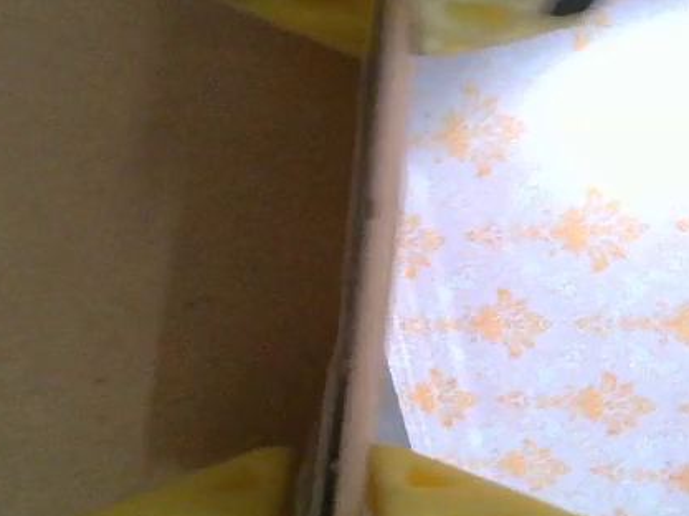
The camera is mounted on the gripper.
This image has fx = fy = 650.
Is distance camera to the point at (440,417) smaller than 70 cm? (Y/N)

Y

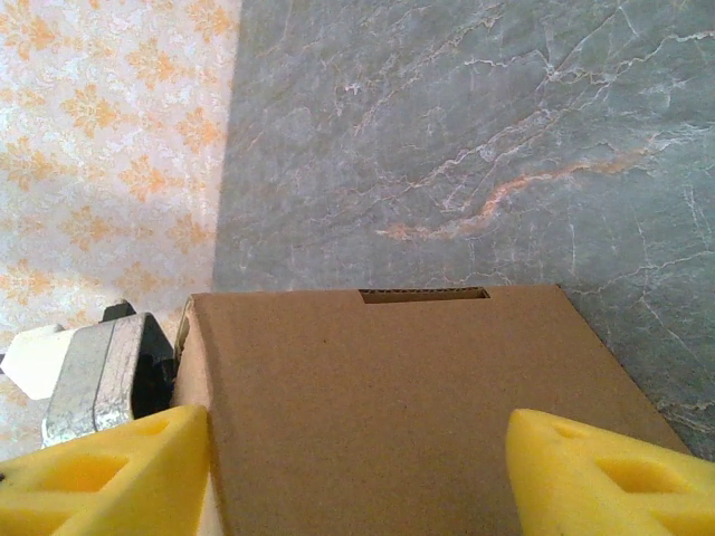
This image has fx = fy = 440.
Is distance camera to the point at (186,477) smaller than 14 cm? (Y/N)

Y

